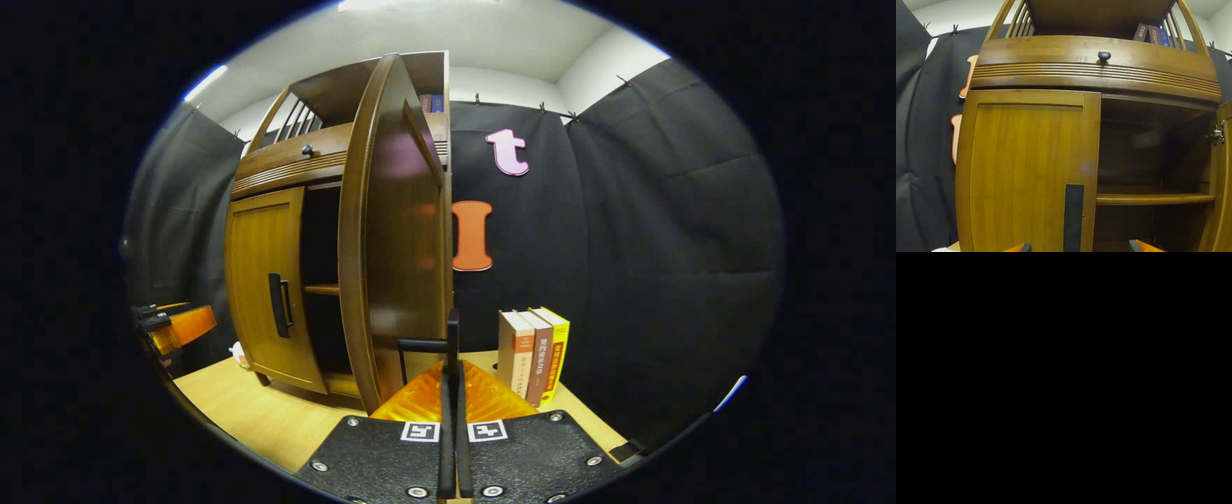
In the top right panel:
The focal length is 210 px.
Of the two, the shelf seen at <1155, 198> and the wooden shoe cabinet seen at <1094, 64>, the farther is the wooden shoe cabinet.
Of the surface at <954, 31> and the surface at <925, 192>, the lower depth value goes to the surface at <925, 192>.
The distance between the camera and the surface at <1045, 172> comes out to 0.37m.
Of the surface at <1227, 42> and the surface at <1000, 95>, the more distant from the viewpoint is the surface at <1227, 42>.
